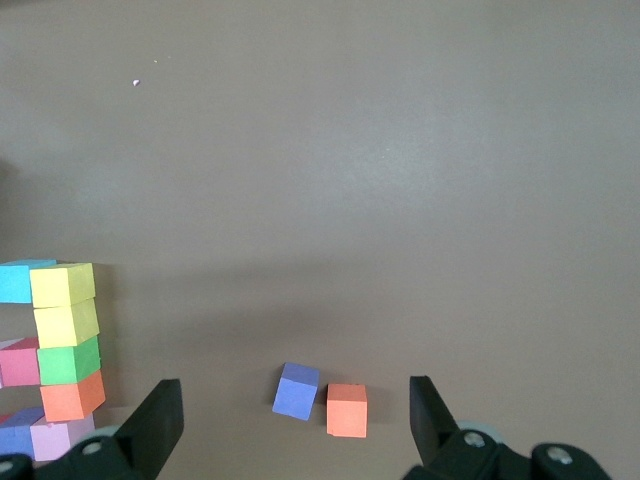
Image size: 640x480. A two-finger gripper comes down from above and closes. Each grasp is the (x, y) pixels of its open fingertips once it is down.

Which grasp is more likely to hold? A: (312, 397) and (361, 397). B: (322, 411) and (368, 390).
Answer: B

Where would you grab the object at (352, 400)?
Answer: [[321, 408], [371, 409]]

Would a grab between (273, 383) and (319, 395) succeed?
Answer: Yes

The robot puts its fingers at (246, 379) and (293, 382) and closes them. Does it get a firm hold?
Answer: No

